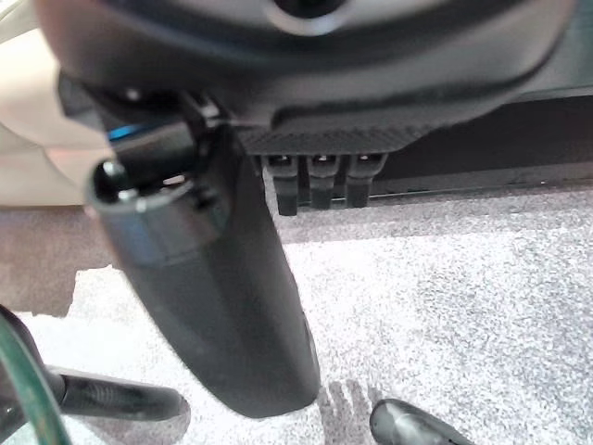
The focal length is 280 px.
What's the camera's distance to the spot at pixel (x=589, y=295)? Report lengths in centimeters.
39.5 cm
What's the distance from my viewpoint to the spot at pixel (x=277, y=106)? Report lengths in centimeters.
5.3 cm
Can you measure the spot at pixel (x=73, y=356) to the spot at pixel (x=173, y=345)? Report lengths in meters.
0.634 m
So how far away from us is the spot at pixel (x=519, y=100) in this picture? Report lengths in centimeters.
35.0 cm
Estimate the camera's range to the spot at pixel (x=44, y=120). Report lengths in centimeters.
39.6 cm
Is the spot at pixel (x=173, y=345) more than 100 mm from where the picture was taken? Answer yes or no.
no
